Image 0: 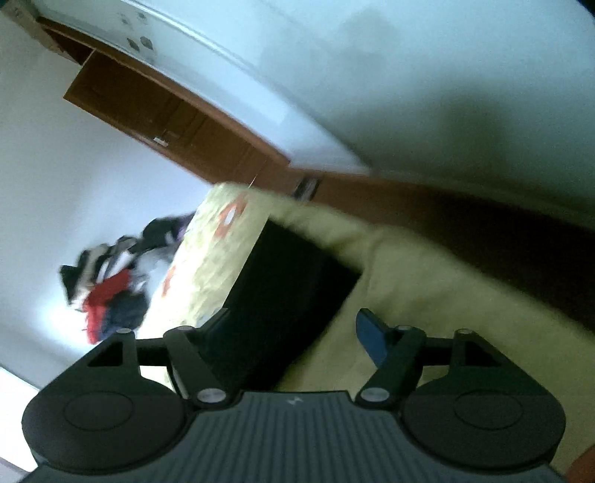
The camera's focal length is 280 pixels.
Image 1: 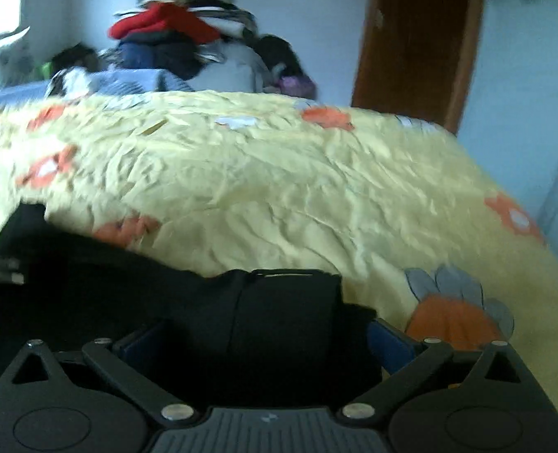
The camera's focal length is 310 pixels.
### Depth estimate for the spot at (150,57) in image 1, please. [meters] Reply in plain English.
1.4 meters.

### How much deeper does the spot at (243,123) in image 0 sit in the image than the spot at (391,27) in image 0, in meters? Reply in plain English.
By about 1.1 meters.

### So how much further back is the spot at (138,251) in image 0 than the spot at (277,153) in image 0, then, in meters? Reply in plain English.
0.5 meters.

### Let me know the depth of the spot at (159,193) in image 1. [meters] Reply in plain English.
I'd estimate 0.3 meters.

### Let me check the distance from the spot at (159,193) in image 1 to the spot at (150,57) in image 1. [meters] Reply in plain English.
Around 1.6 meters, point to point.

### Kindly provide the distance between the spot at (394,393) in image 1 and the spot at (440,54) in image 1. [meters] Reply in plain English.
Just about 2.6 meters.

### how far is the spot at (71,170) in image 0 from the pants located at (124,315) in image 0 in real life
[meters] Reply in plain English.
It's about 1.5 meters.

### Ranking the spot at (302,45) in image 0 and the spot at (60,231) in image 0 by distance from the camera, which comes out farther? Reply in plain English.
Farther: the spot at (60,231) in image 0

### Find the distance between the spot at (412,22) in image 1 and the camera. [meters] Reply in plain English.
Somewhere near 1.8 meters.

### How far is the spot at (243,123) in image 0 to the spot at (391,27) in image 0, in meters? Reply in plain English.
About 1.2 meters, straight-line.

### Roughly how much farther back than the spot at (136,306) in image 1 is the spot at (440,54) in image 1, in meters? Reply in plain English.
Estimated 1.7 meters.

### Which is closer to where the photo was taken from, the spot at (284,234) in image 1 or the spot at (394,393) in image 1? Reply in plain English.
Going with the spot at (394,393) in image 1.

